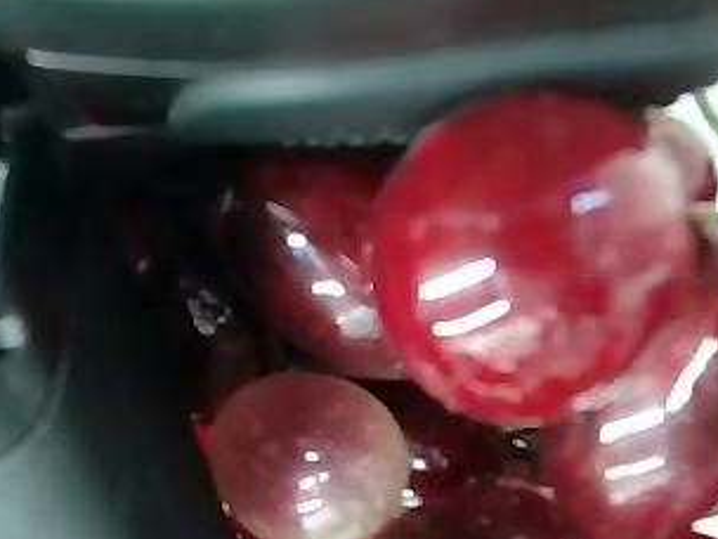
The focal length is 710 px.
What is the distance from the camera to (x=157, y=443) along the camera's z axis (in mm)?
61

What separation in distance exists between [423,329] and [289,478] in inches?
0.98

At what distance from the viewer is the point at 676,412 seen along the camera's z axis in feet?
0.22

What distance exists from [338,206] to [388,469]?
0.03 m

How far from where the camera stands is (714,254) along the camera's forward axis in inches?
2.82

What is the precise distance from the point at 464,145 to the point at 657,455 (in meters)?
0.03

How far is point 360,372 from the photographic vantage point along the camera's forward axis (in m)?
0.08

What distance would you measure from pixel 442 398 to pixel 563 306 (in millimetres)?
12

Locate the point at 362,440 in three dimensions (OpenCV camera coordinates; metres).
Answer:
(0.000, 0.018, 0.074)

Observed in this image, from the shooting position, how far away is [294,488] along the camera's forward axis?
7.3 cm

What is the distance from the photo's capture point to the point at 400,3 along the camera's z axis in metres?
0.05

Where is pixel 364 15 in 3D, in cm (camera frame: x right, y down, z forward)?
(0.0, -1.6, 5.2)

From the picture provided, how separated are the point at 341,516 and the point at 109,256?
0.120 ft

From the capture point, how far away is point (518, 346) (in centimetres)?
5.7

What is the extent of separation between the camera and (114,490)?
54mm

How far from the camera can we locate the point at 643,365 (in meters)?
0.07

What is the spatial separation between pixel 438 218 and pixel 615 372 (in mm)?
19

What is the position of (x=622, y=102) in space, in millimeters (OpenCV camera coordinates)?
(21, -13, 67)
